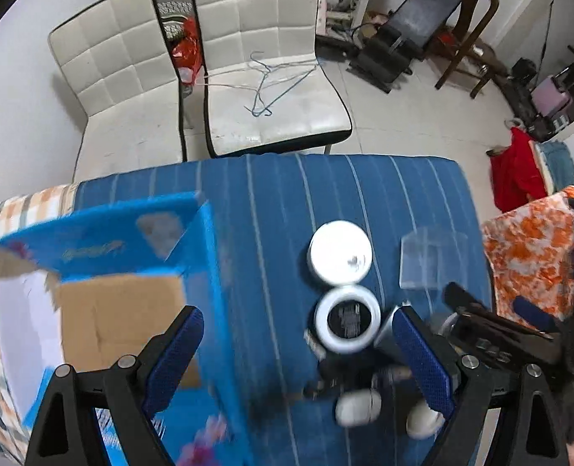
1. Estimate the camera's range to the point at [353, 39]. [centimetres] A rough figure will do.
132 cm.
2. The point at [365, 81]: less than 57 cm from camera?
No.
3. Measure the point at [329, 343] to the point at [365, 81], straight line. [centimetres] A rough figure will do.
152 cm.
